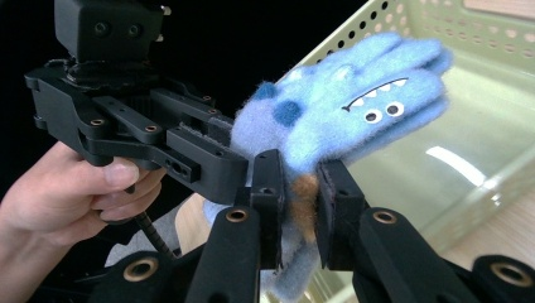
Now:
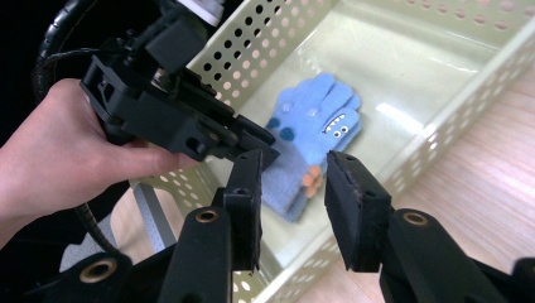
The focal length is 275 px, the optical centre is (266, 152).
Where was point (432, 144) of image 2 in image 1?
[495, 195]
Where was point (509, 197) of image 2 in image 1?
out of view
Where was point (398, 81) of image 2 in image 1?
[460, 131]
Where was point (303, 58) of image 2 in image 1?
hidden
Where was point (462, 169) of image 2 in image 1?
[528, 225]
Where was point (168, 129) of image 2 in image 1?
moved
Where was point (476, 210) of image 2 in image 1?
out of view
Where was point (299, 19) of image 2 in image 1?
hidden
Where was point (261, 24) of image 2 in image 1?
hidden
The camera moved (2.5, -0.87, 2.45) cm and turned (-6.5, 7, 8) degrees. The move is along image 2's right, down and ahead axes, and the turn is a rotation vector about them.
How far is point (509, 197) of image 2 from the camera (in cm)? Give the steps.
Match in image 1: out of view, so can't triangulate
Depth by eye: about 17.3 cm
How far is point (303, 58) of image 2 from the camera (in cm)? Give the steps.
Match in image 1: hidden, so can't triangulate
Depth by eye: about 30.4 cm
